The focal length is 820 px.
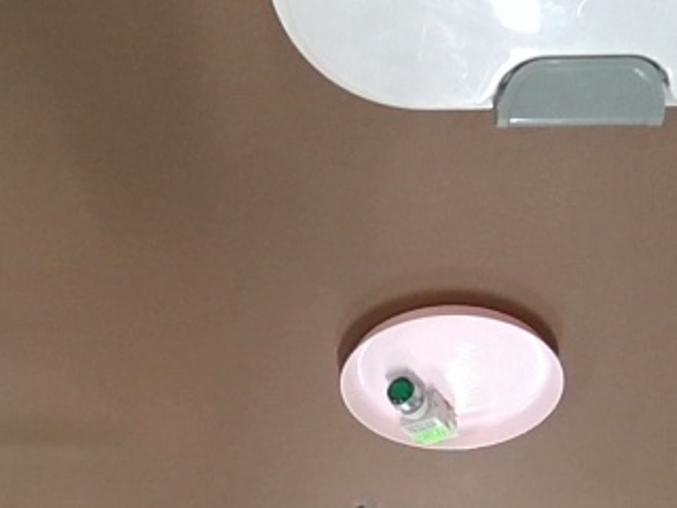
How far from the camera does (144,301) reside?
0.65 meters

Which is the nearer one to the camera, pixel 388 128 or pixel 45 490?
pixel 388 128

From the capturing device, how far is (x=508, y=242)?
0.59m

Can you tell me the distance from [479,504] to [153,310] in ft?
1.35

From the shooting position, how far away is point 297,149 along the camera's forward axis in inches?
21.22

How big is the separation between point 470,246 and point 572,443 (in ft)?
0.91

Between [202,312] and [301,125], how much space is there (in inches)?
7.98

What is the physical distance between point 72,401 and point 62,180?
272 millimetres

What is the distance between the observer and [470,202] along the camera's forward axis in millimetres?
562

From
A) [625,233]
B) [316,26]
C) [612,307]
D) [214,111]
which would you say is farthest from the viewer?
[612,307]

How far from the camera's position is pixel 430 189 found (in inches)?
21.90

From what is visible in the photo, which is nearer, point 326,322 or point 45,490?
point 326,322

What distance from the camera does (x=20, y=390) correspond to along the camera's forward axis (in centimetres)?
74.9

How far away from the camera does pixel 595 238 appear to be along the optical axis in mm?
580

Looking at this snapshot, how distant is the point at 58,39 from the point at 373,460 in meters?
0.49

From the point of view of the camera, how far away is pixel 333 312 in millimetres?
649

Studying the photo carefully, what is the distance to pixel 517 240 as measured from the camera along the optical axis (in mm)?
585

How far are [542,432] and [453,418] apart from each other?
0.09 meters

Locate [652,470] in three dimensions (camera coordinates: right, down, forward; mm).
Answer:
(304, 210, 786)

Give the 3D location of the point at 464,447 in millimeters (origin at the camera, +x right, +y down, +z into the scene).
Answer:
(115, 178, 745)

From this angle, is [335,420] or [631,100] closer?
[631,100]

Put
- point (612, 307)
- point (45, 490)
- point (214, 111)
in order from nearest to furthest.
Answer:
point (214, 111) < point (612, 307) < point (45, 490)

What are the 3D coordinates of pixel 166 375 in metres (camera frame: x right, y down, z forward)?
(-0.153, 0.108, 0.720)
